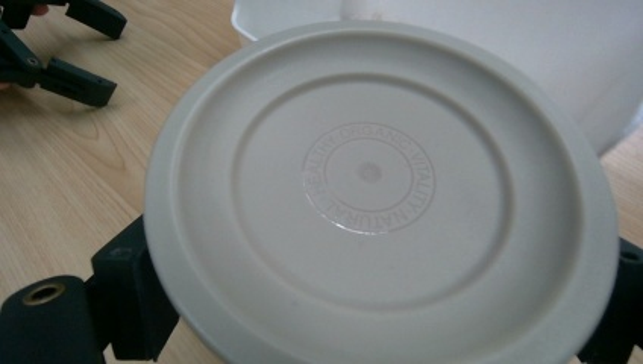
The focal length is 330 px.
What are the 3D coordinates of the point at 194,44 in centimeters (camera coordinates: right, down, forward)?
(-11.4, -12.4, 29.8)

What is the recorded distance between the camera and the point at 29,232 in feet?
0.617

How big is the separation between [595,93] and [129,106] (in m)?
0.321

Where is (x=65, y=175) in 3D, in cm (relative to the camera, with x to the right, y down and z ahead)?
(-16.5, -0.4, 21.2)

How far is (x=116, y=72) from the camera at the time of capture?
275mm

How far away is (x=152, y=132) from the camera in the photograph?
23.4cm

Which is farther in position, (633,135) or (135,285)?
(633,135)

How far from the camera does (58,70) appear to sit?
8.47 inches

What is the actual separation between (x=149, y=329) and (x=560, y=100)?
0.266 meters

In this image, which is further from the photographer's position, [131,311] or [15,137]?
[15,137]

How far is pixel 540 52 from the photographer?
8.65 inches

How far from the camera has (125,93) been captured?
25.9cm

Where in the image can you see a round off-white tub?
[372,188]

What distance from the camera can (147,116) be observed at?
9.60 inches

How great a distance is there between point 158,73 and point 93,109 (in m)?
0.058

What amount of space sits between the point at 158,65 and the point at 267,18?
0.339 ft

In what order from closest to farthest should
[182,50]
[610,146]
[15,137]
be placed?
1. [610,146]
2. [15,137]
3. [182,50]

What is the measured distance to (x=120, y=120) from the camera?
0.241 meters
